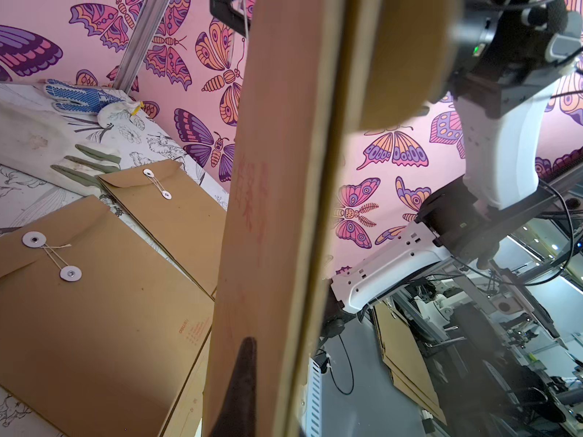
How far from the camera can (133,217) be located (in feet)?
1.41

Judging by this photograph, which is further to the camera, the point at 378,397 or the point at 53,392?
the point at 378,397

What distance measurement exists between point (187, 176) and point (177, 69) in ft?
1.03

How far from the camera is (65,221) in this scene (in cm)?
33.3

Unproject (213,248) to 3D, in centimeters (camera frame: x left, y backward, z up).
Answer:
(18.2, -54.6, -6.4)

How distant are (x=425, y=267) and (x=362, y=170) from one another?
0.37m

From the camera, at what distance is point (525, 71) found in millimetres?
216

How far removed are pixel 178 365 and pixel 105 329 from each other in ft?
0.36

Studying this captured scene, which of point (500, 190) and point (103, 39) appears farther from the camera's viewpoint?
point (103, 39)

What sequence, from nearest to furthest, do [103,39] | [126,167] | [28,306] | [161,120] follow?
[28,306] → [126,167] → [103,39] → [161,120]

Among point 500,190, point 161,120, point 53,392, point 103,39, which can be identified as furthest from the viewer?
point 161,120

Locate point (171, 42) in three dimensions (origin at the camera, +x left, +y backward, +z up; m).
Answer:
(0.345, -0.656, 0.473)

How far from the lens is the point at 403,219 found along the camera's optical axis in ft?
2.58

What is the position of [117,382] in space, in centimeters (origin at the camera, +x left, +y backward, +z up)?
(21.3, -27.6, -18.7)

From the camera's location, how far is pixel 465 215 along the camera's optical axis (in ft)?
1.34

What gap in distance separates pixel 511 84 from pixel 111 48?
82.4 cm

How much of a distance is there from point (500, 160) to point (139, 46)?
0.85 metres

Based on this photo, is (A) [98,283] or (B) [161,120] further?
(B) [161,120]

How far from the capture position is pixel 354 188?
2.508 feet

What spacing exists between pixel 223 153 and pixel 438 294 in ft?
3.93

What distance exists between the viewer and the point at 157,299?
1.230 feet

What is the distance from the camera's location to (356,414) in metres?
0.57

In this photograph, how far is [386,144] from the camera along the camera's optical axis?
0.71m
